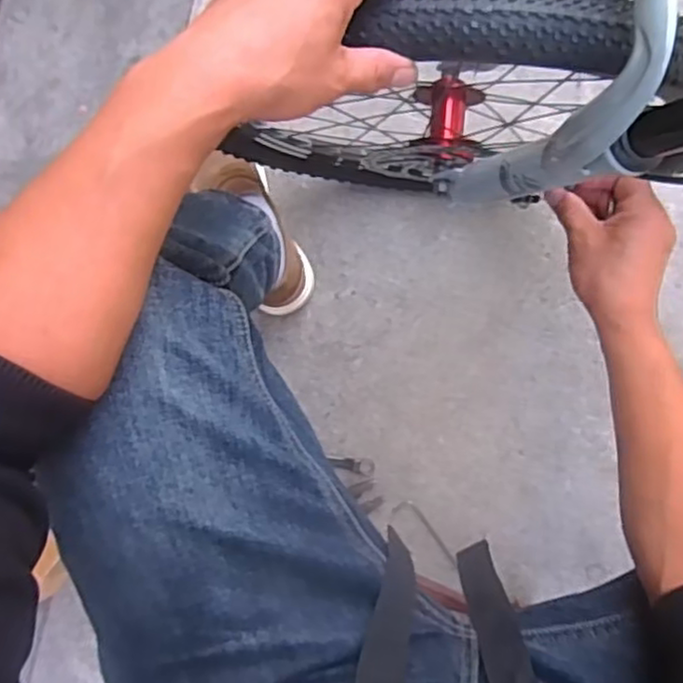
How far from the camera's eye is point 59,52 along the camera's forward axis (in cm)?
91.5

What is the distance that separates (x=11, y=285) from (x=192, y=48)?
0.143 meters

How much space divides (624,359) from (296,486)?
0.260 meters

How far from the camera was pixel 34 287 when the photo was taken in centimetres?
31.7

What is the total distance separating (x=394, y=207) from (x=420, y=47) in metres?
0.477

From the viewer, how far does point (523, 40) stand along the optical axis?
0.389 meters

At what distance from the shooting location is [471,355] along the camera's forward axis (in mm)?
887

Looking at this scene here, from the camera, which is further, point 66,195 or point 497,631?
point 497,631

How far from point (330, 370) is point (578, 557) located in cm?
37.4

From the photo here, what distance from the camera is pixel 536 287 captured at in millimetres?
886

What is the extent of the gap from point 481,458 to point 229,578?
51.1 cm

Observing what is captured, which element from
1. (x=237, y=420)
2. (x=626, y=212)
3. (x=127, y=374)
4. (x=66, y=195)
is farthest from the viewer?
(x=626, y=212)

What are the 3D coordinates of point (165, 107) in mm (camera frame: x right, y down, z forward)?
(-84, -113, 323)

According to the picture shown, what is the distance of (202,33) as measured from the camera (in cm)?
33.3

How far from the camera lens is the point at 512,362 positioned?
0.882 m

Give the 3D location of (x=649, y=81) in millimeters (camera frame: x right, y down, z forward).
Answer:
(163, -139, 360)

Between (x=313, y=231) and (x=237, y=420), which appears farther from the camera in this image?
(x=313, y=231)

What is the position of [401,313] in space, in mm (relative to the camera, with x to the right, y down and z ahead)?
(76, -39, 884)

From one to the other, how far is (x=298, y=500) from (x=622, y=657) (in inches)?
9.43

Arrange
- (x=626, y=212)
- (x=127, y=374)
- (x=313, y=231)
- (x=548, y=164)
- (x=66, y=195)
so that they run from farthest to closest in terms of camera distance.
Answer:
(x=313, y=231) → (x=626, y=212) → (x=548, y=164) → (x=127, y=374) → (x=66, y=195)

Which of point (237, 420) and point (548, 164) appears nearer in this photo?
point (237, 420)

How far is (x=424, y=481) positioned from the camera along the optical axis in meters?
0.886

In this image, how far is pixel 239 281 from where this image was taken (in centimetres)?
57.1
